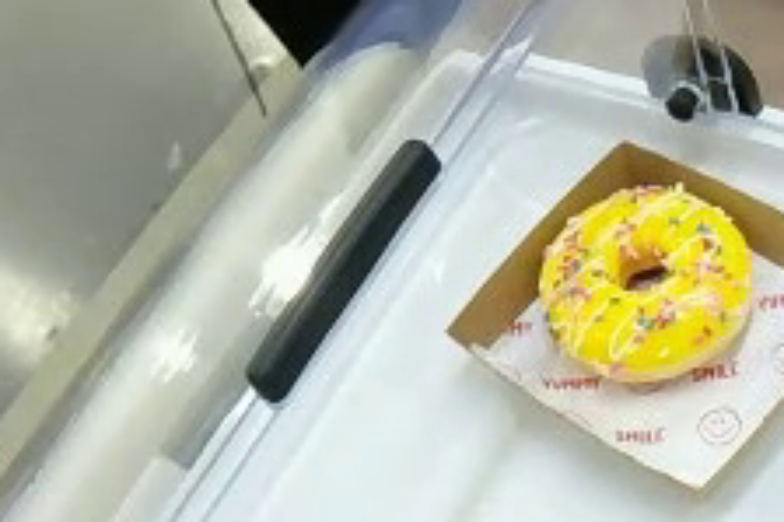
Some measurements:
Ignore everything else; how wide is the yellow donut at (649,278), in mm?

92

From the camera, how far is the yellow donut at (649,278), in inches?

21.6

